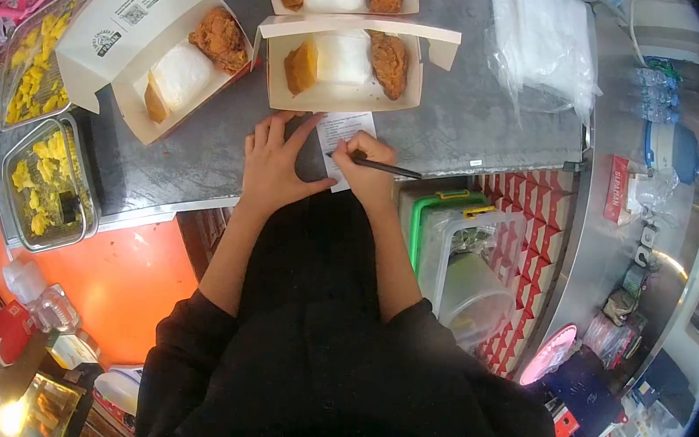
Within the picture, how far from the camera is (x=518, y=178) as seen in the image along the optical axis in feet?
2.80

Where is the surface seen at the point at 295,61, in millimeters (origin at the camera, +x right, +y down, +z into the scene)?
(-64, -195, 291)

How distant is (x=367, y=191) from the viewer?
345 millimetres

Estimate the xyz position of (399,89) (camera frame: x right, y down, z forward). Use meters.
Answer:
(0.067, -0.166, 0.319)

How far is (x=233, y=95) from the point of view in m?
0.32

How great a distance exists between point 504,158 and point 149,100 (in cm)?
56.5

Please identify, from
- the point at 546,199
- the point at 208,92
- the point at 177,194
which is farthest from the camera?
the point at 546,199

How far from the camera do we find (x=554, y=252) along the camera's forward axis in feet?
2.31

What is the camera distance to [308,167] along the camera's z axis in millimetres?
353

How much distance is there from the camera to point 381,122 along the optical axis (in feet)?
1.19

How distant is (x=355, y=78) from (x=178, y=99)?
0.23 meters

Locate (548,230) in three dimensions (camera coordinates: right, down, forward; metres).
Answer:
(0.667, 0.043, 0.726)

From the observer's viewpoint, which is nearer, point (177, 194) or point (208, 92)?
point (208, 92)

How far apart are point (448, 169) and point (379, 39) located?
0.733ft

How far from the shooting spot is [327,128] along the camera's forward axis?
35.3cm

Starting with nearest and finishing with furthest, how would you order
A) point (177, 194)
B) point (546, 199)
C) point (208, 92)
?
point (208, 92) < point (177, 194) < point (546, 199)

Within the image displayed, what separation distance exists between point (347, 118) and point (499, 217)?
71.5cm

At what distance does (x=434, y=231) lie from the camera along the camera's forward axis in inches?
36.59

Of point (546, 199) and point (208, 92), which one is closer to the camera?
point (208, 92)

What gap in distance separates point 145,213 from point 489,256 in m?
1.19

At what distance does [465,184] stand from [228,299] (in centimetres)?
117.7

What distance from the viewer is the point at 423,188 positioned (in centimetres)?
122.8
